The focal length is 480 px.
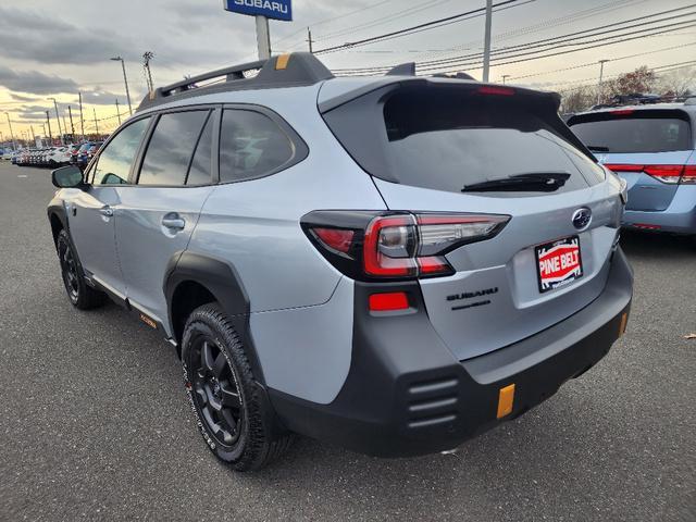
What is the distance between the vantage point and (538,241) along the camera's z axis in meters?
1.77

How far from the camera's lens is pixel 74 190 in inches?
157

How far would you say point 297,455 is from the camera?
7.76ft

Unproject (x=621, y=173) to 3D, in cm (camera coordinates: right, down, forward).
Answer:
(315, -101, 555)

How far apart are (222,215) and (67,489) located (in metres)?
1.42

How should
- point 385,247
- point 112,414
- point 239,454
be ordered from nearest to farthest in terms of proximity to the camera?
1. point 385,247
2. point 239,454
3. point 112,414

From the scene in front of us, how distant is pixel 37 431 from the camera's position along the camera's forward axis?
262 cm

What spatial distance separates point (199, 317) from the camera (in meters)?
2.21

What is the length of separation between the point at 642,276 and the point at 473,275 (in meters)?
4.21

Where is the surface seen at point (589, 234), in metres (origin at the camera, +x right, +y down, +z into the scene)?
(1.04, -0.12, 2.09)

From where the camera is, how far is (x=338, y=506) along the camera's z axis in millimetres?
2066

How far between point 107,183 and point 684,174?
5549 millimetres

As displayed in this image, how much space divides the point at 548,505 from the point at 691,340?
2.22 metres

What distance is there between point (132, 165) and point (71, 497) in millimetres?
1928

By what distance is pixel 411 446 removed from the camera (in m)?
1.59

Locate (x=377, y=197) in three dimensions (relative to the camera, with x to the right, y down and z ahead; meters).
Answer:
(0.10, -0.21, 1.57)

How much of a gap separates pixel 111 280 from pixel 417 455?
264 cm

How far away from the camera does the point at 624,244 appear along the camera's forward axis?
6.26 m

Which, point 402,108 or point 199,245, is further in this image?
point 199,245

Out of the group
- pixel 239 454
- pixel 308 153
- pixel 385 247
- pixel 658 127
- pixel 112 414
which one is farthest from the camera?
pixel 658 127

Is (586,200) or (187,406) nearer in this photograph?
(586,200)

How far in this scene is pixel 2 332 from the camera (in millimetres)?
4004

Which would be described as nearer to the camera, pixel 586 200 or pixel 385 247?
pixel 385 247
